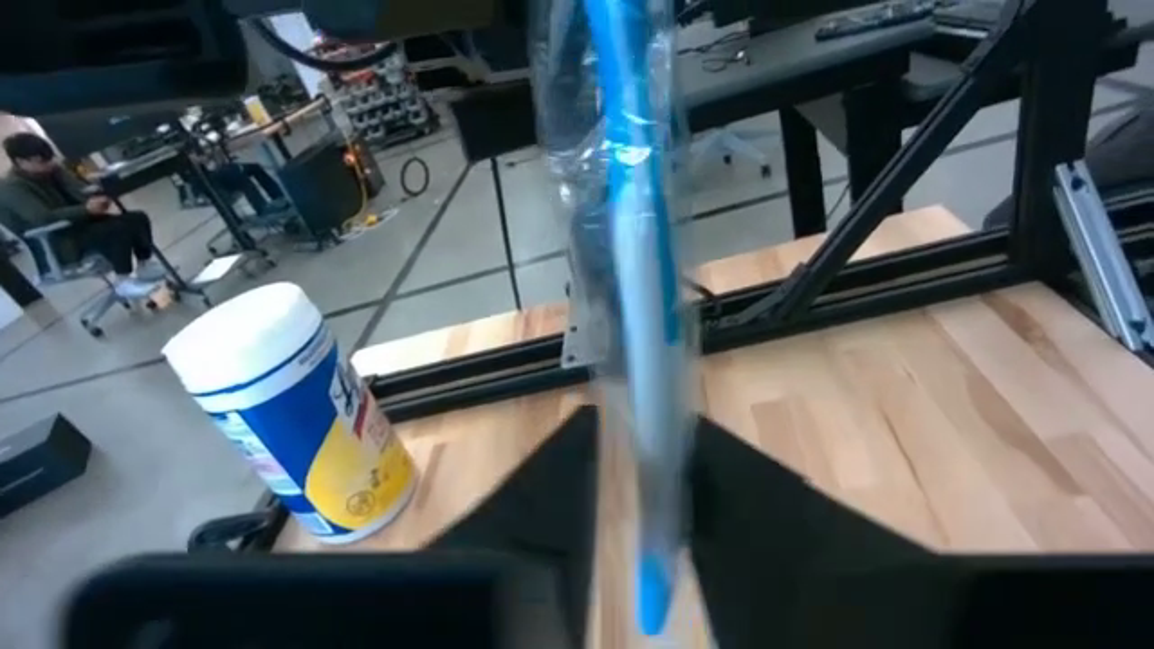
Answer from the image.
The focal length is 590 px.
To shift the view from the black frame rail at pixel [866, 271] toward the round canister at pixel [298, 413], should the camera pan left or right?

left

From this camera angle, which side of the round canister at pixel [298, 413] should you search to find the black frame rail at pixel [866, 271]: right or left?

right

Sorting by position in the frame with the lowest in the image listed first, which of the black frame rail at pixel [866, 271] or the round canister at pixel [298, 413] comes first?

the round canister

